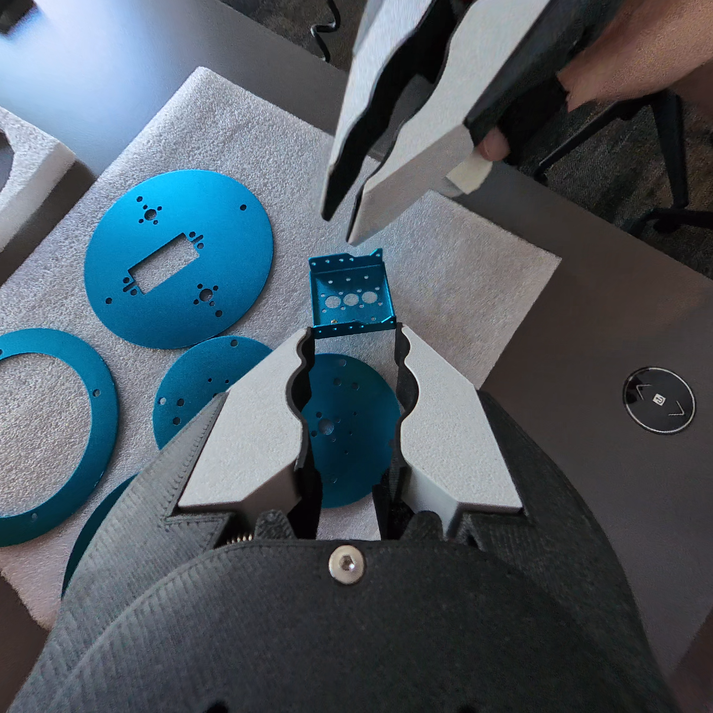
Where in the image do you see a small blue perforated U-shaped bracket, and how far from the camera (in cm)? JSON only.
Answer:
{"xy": [347, 287], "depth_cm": 16.1}

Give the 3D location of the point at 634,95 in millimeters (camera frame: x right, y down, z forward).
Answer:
(120, -112, 129)

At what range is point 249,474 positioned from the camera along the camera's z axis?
6.9cm

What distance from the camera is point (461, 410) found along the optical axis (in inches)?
3.39

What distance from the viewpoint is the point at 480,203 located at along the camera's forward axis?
0.183m

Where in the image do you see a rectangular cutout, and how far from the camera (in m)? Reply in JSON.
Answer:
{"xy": [163, 264], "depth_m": 0.186}

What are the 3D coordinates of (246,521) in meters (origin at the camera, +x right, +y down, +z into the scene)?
(-0.024, 0.036, 0.065)

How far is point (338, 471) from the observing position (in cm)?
15.5

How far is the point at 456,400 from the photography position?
9.0 centimetres

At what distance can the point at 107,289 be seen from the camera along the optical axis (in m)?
0.184

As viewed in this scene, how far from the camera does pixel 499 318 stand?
16.6 cm

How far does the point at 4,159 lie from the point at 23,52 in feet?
0.328

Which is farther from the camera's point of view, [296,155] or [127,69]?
[127,69]

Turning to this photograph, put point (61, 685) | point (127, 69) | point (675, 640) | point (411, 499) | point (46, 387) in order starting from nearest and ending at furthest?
point (61, 685), point (411, 499), point (675, 640), point (46, 387), point (127, 69)

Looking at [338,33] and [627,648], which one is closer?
[627,648]

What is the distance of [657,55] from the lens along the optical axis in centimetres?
11.3

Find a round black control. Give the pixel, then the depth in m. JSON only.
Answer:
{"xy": [657, 399], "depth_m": 0.156}

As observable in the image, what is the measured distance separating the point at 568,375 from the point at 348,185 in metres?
0.153

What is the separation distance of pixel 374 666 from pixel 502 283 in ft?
0.572

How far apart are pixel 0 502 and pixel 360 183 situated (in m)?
0.274

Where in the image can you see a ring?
(104, 416)

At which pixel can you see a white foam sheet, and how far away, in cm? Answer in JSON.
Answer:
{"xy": [231, 135], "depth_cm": 20.2}
